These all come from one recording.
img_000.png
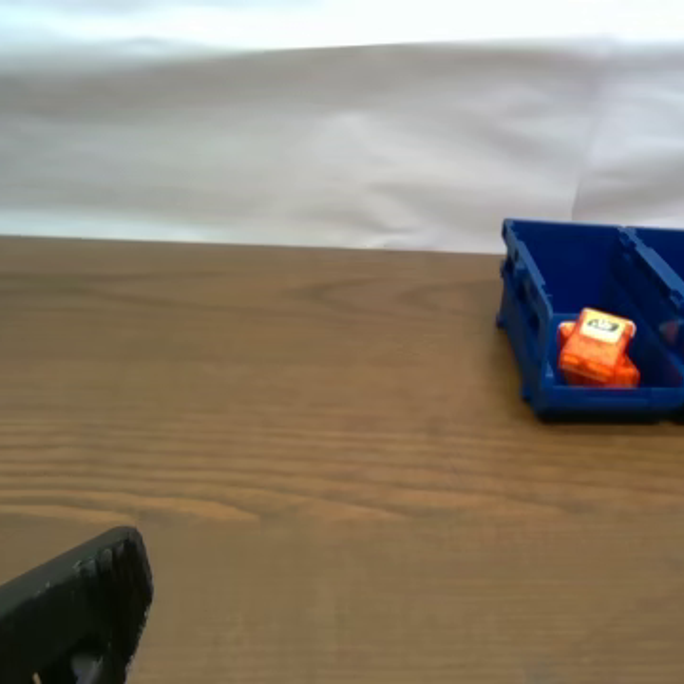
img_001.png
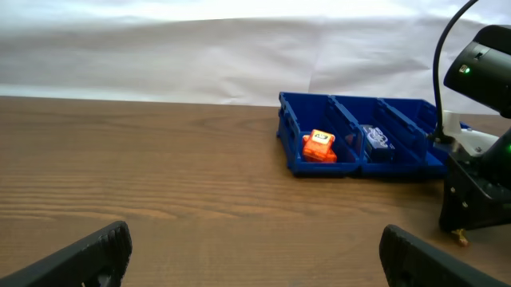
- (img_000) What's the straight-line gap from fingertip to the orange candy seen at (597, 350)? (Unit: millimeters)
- Approximately 322 mm
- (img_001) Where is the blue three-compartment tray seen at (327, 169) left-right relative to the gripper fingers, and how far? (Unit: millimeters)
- Right: 98 mm
